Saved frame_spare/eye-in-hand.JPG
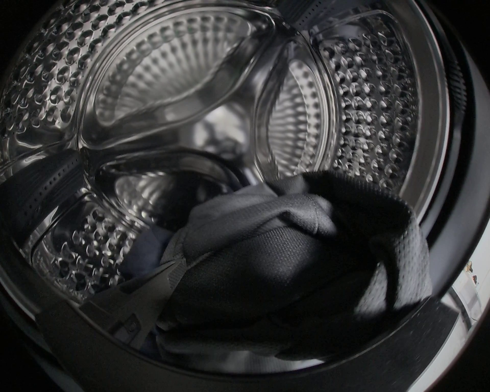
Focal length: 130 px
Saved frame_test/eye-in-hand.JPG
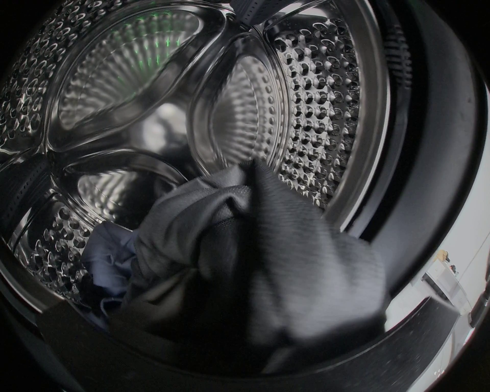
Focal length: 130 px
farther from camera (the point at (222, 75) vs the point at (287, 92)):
The point at (287, 92).
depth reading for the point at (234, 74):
7.2 inches.
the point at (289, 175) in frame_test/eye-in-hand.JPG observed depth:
11.1 inches.
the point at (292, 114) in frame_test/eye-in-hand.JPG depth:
9.6 inches.
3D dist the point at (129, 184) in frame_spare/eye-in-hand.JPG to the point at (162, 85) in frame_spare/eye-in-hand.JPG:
7.0 inches.
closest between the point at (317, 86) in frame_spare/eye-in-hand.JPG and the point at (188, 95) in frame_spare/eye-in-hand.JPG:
The point at (188, 95) in frame_spare/eye-in-hand.JPG.
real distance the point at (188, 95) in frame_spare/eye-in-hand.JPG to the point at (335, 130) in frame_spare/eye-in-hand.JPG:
11.3 inches.
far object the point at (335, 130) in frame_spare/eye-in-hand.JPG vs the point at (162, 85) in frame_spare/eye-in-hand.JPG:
The point at (335, 130) in frame_spare/eye-in-hand.JPG.
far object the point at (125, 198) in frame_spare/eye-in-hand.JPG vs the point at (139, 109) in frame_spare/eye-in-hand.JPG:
The point at (125, 198) in frame_spare/eye-in-hand.JPG.
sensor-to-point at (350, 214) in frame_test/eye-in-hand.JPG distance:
4.1 inches.
